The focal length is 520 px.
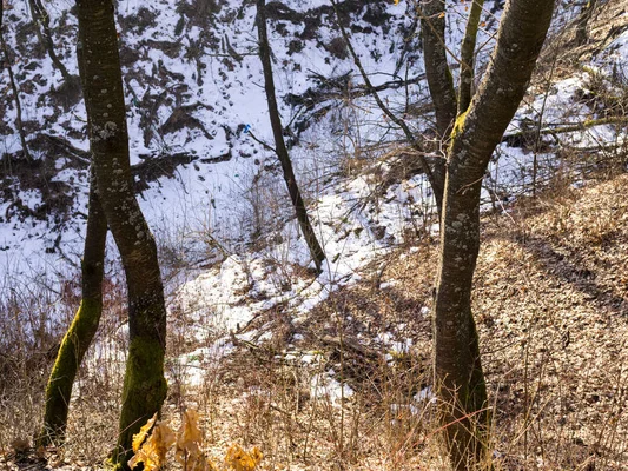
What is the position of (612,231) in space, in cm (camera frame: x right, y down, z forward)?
(328, -5, 568)

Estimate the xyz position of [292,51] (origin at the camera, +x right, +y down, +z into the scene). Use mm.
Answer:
(-616, -5357, 14977)

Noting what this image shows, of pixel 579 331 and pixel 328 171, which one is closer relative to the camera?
pixel 579 331

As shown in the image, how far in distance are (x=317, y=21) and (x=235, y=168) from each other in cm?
574

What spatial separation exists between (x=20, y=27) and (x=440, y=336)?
16.4m

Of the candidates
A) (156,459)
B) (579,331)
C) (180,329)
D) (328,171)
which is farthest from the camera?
(328,171)

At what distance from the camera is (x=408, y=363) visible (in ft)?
17.3

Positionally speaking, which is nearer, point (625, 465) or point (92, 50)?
point (92, 50)

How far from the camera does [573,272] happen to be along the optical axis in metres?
5.57

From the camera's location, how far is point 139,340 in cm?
309

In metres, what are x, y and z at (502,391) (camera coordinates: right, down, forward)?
(1.74, 1.44, 4.75)

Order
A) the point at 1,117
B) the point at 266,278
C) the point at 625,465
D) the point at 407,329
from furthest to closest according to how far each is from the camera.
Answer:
1. the point at 1,117
2. the point at 266,278
3. the point at 407,329
4. the point at 625,465

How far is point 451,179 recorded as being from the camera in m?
2.84

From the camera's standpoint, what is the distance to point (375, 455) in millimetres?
3142

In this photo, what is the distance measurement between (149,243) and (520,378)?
354cm

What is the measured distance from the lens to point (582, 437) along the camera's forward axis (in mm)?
3982

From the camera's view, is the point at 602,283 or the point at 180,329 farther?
the point at 180,329

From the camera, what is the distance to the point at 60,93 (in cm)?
1407

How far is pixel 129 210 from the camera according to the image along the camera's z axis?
298cm

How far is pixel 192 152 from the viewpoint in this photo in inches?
532

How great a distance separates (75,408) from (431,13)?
5.19 meters

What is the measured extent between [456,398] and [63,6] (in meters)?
16.8

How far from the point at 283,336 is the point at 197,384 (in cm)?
167
